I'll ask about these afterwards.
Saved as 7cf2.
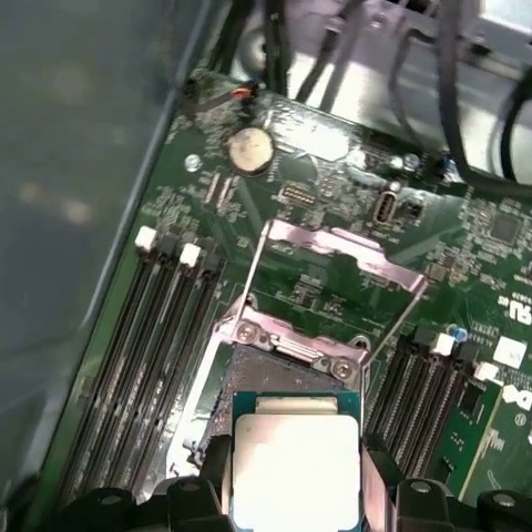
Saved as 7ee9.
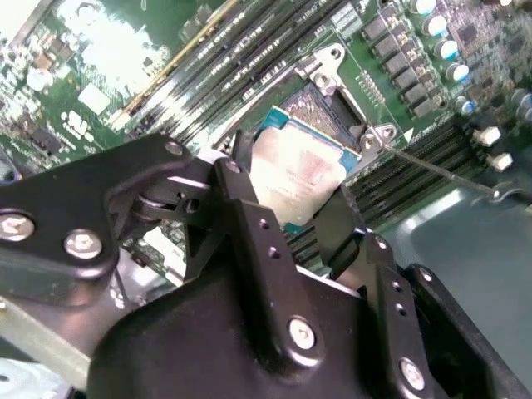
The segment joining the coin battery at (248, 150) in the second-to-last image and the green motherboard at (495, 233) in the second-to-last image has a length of 121 millimeters.
